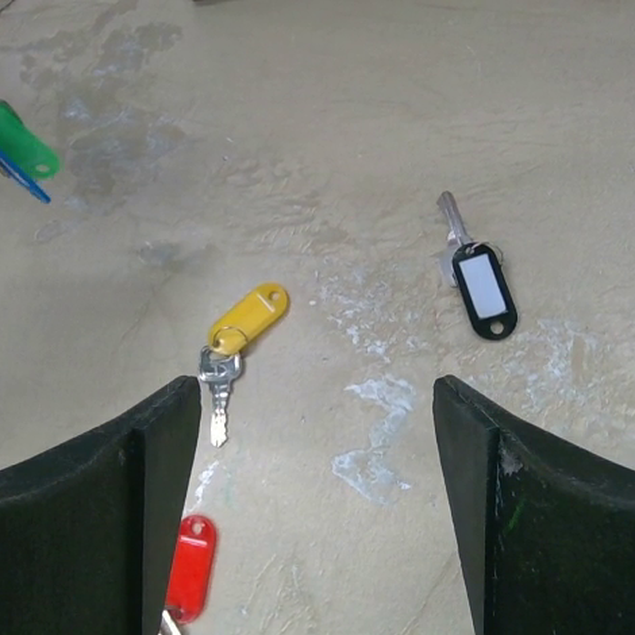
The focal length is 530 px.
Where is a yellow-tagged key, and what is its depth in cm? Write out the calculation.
Pixel: (264, 304)
Opposite edges: (212, 349), (283, 289)
Size in the image = √((283 - 212)² + (349 - 289)²) = 93 px
Real size ≈ 4.9 cm
Depth = focal length × real size / size in the image = 530 × 4.9 / 93 = 27.9 cm
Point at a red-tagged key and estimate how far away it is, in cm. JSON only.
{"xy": [197, 534], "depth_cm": 25.8}
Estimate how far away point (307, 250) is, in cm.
28.9
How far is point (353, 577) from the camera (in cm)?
23.9
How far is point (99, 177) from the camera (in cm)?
33.6
